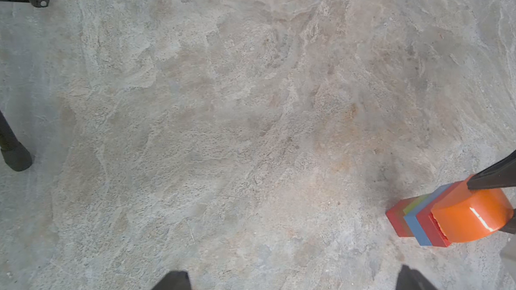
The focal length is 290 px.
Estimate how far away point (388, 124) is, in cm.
39.7
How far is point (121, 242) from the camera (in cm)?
28.0
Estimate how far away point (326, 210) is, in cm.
33.9
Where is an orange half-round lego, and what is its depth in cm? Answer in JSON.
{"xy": [470, 214], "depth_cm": 24.9}
